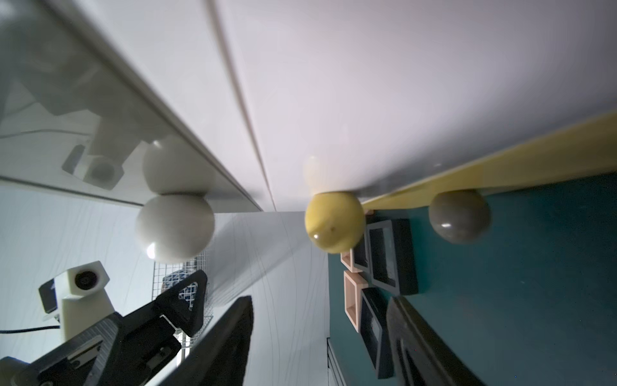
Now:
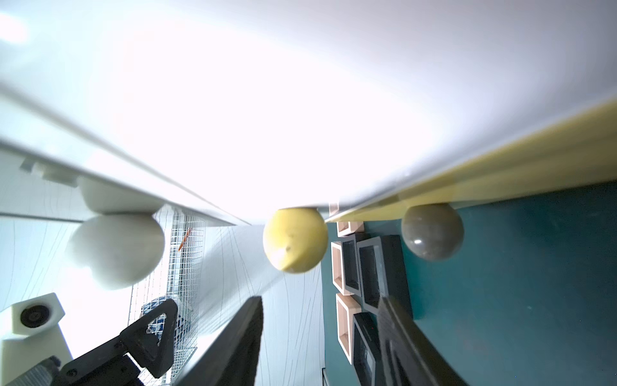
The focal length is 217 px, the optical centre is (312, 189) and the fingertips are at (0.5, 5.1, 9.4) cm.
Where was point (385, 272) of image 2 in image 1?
[394, 252]
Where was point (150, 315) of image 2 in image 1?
[182, 284]
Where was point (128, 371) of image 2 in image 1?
[164, 330]
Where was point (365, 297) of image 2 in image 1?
[373, 274]
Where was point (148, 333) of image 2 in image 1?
[180, 299]
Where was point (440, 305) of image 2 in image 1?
[443, 282]
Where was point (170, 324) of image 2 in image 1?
[201, 292]
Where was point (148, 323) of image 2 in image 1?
[180, 290]
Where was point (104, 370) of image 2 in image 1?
[144, 328]
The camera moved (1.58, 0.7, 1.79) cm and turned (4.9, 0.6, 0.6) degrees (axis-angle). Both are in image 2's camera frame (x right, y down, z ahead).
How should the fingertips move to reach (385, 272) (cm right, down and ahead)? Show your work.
Same point in image 1: (394, 252)
Lens distortion: small
With the camera's turn undone = (394, 252) rotated by (-4.9, -0.6, -0.6) degrees = (395, 272)
Disparity in x = 395 - 385 = 10 px
Pixels from centre = 395 - 312 = 83 px
Depth = (focal length * move right - pixels from centre * move ahead) / disparity = (217 * 1.58 - 83 * 1.79) / 10 = (342.86 - 148.57) / 10 = 194.29 / 10 = 19.4 cm
Right of the camera: about 6.5 cm
Down from the camera: about 7.0 cm
Offset = (right, down, depth) - fingertips = (6.5, 7.0, 19.4) - (0.5, 5.1, 9.4) = (6.0, 1.9, 10.0) cm
Would closing now pinch that exact spot? no
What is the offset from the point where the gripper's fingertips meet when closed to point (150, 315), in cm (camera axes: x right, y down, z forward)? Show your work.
Same point in image 1: (182, 284)
Lens distortion: small
With the camera's turn undone = (182, 284) rotated by (-4.9, -0.6, -0.6) degrees = (174, 309)
Disparity in x = 174 - 150 = 24 px
Pixels from centre = 174 - 312 = -138 px
Depth = (focal length * move right - pixels from centre * move ahead) / disparity = (217 * 1.58 - (-138) * 1.79) / 24 = (342.86 - (-247.02)) / 24 = 589.88 / 24 = 24.6 cm
Right of the camera: about -18.4 cm
Down from the camera: about 13.4 cm
Offset = (right, down, depth) - fingertips = (-18.4, 13.4, 24.6) - (0.5, 5.1, 9.4) = (-18.9, 8.3, 15.2) cm
Would closing now pinch that exact spot? no
